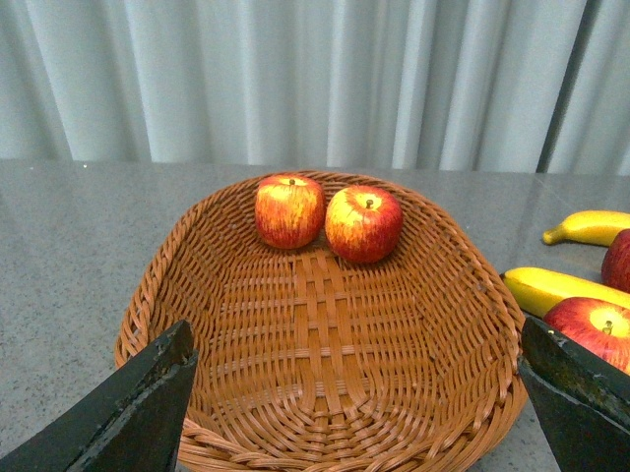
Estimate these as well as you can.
**Question:** is the dark red apple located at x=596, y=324 left or right of the brown wicker basket located at x=340, y=366 in this picture?
(A) left
(B) right
**Answer:** (B)

**Question:** Which sideways direction, as seen in the image, moves the gripper toward the curved yellow banana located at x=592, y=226?
(A) right
(B) left
**Answer:** (A)

**Question:** The curved yellow banana stays put while the dark red apple is moved to it. Is that move closer to the camera or farther from the camera?
(A) closer
(B) farther
**Answer:** (B)

**Question:** Seen from the camera, does the curved yellow banana have to move closer or farther to get over to the brown wicker basket located at x=340, y=366?
(A) farther
(B) closer
**Answer:** (B)

**Question:** Should the gripper move down or up in the image to line up with the brown wicker basket located at x=340, y=366?
(A) down
(B) up
**Answer:** (A)

**Question:** Which vertical direction in the frame gets the curved yellow banana over to the brown wicker basket located at x=340, y=366?
(A) down
(B) up
**Answer:** (A)

